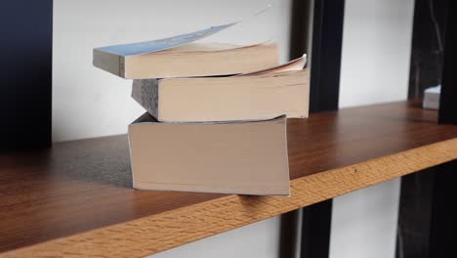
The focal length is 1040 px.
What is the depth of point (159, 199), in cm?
81.6
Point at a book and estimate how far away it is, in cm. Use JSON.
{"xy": [183, 58], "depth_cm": 81.2}
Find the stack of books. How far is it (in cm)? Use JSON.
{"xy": [210, 112], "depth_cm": 82.4}
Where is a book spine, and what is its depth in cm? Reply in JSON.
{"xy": [146, 95], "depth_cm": 85.4}
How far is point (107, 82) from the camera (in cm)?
111.8
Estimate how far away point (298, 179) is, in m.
0.901
